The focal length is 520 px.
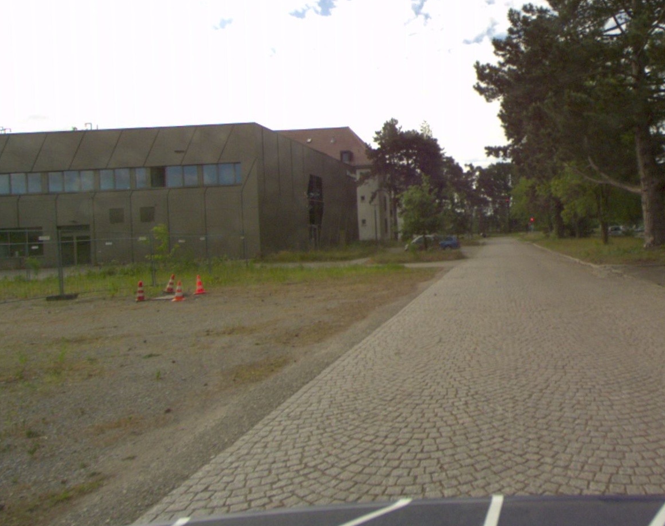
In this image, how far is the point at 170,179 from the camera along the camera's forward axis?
4619cm

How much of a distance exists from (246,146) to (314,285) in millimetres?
24196

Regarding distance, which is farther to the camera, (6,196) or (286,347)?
(6,196)

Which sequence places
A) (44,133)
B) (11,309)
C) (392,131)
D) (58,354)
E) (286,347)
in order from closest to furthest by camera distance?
1. (286,347)
2. (58,354)
3. (11,309)
4. (44,133)
5. (392,131)

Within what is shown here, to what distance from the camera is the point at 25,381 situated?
8260mm

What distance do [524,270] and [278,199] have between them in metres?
26.6

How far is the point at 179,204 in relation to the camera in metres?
43.3

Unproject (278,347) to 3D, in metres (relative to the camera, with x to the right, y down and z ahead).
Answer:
(-0.69, 1.32, 9.01)

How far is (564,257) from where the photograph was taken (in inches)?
1103

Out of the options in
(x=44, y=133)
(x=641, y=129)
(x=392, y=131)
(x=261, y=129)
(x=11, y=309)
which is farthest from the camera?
(x=392, y=131)

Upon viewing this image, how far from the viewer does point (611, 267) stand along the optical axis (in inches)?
694

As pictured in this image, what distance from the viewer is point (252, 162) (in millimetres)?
41281

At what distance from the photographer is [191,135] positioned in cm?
4311

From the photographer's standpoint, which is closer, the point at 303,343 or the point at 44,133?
the point at 303,343

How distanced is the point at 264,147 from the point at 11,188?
18362 mm

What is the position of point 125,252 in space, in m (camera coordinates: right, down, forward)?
(-13.78, -0.93, 44.64)

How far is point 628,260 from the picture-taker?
705 inches

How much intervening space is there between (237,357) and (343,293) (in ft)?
26.6

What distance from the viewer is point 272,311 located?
13179 mm

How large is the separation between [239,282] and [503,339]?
51.9ft

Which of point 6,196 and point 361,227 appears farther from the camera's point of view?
point 361,227

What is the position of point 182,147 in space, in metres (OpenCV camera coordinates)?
(-9.90, -8.42, 42.81)

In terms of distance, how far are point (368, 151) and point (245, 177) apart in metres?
36.3
